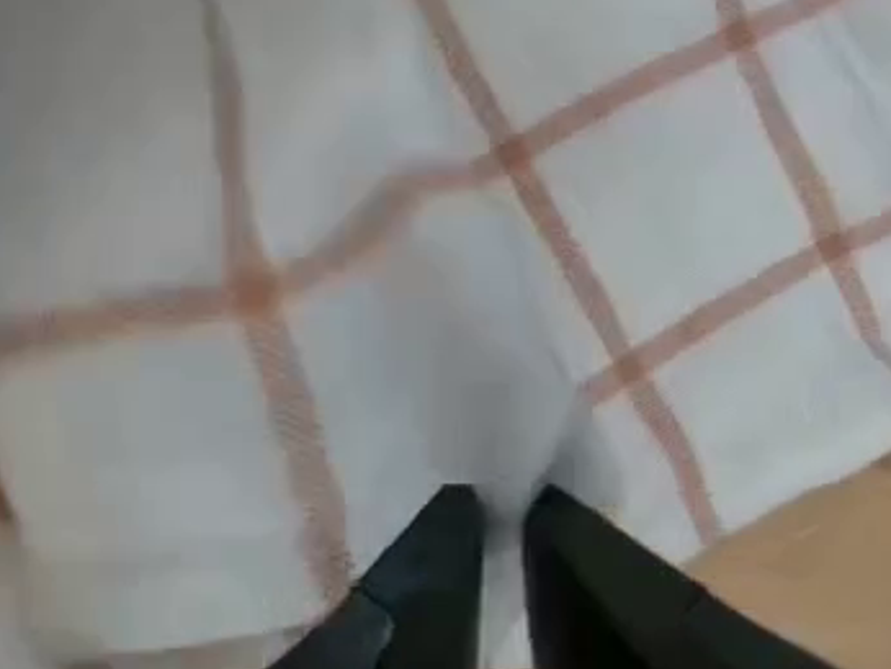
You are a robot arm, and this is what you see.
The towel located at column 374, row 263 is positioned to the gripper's left.
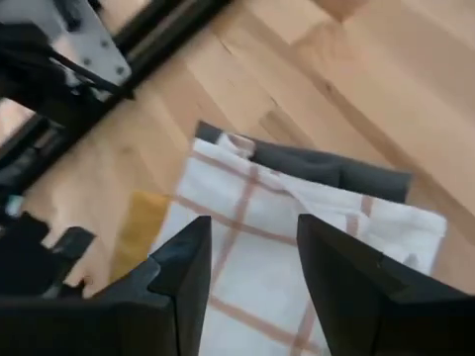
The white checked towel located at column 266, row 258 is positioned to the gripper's right.
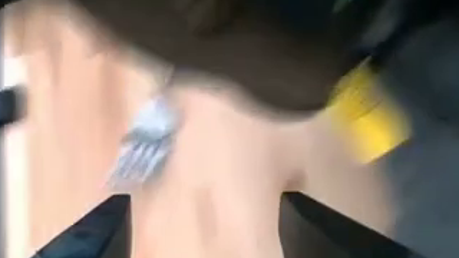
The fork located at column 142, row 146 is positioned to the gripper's left.
